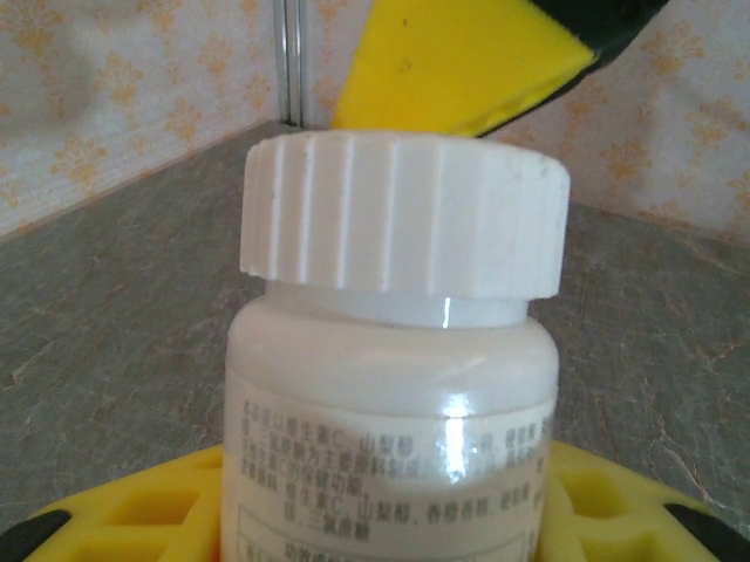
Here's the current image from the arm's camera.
For grasp planning: is the width of the ribbed white cap at (x=425, y=216) more than 0.03 meters? (yes/no)
Answer:
no
Should the ribbed white cap at (x=425, y=216) go down or up in the frame in order to reach the small white bottle?
Answer:
down
